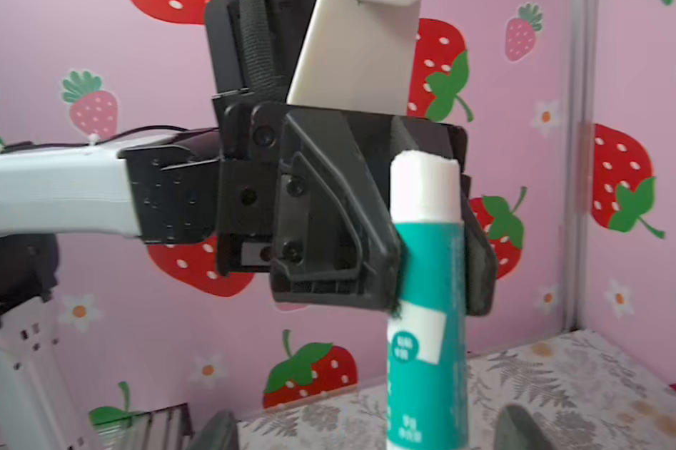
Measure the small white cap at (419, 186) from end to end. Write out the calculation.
Physical size ≈ 2.1 cm
Endpoints: (389, 187), (459, 186)
Apparent size = √((459 − 389)² + (187 − 186)²) = 70 px
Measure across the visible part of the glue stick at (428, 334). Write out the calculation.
Physical size ≈ 2.1 cm
Endpoints: (387, 334), (464, 334)
Apparent size = 464 − 387 = 77 px
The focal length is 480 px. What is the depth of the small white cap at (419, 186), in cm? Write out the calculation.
Distance = focal length × physical size / apparent size = 480 × 2.1 / 70 = 14.4 cm
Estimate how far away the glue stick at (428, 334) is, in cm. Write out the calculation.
Distance = focal length × physical size / apparent size = 480 × 2.1 / 77 = 13.1 cm
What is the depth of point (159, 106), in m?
0.70
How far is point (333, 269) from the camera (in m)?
0.18
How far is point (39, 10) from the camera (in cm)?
63.5
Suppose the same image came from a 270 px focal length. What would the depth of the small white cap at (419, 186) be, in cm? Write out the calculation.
Distance = focal length × physical size / apparent size = 270 × 2.1 / 70 = 8.1 cm
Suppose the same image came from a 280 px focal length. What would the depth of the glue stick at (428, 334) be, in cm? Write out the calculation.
Distance = focal length × physical size / apparent size = 280 × 2.1 / 77 = 7.6 cm
